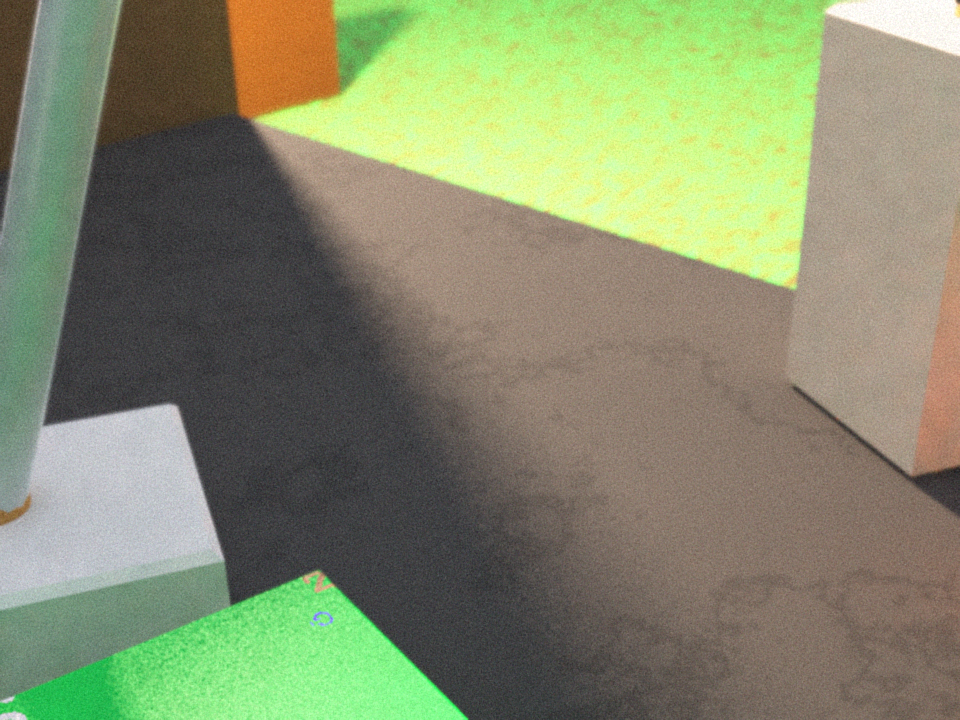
depth order the surface at (555, 116) vs the surface at (658, 206) - farther: the surface at (555, 116)
camera depth of the surface at (106, 510): 25.7 cm
the surface at (841, 364) z distance from camera: 33.0 cm
straight-line distance the surface at (841, 364) to the surface at (106, 510): 19.2 cm
the surface at (95, 575) depth value: 23.7 cm
lens-to-surface at (141, 600) distance: 24.1 cm
range to the surface at (856, 493): 30.7 cm
